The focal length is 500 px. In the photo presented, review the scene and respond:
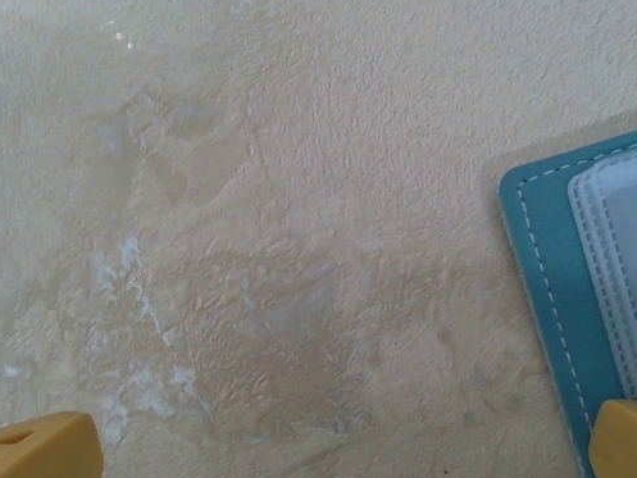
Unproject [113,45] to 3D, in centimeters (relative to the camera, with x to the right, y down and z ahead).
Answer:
(-5.0, -4.8, 12.5)

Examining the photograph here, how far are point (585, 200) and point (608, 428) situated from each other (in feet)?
0.134

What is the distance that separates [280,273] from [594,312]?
0.208ft

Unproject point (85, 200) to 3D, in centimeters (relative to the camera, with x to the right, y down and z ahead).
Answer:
(-5.7, -0.9, 12.4)

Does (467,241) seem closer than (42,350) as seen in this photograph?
Yes

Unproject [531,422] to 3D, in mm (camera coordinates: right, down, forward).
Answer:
(42, 36, 97)

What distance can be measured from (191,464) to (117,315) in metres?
0.039

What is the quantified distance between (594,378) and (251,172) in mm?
81

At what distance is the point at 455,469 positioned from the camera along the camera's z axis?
10.0 cm

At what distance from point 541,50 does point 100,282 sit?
0.366ft

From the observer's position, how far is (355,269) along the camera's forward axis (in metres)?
0.107

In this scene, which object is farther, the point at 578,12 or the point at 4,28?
the point at 4,28

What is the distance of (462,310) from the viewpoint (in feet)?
0.332

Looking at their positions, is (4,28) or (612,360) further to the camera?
(4,28)

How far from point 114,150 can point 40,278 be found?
3.7cm

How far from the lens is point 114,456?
11.8cm

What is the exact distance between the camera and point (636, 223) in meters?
0.087

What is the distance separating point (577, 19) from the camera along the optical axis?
0.099 m

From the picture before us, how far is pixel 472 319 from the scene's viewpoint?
0.330 feet

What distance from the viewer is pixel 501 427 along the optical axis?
3.86 inches

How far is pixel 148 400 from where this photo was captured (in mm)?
117
